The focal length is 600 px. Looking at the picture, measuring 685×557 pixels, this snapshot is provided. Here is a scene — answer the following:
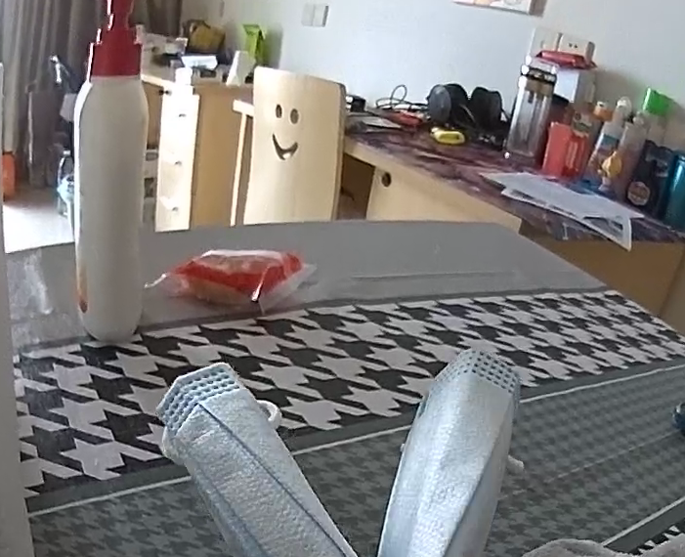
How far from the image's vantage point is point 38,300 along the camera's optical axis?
1.154 ft

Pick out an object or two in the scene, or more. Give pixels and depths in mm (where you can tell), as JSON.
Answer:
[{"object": "houndstooth table", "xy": [532, 349], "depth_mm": 395}, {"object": "folded light-blue face mask", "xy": [336, 544]}, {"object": "white pump bottle", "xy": [111, 202], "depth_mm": 290}, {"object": "red snack packet", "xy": [238, 276], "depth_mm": 369}]

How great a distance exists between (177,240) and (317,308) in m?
0.15

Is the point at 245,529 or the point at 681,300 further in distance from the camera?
the point at 681,300

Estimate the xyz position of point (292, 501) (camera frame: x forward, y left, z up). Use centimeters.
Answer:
(9.1, 0.8, -3.5)

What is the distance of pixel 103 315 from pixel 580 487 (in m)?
0.26

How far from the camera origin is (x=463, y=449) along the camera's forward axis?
0.11 meters

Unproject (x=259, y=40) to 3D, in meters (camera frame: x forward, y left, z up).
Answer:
(2.437, 0.341, 1.043)

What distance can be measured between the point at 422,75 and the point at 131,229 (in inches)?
62.03

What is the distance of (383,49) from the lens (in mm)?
1855

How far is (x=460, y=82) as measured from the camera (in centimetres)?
159.6

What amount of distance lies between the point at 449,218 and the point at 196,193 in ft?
3.69

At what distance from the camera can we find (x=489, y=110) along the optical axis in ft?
4.40

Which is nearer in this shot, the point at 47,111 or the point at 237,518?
the point at 237,518

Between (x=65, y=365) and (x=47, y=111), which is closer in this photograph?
(x=65, y=365)

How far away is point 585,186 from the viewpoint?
1.12 m

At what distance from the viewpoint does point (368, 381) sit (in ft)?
1.05

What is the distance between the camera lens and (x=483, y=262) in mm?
550
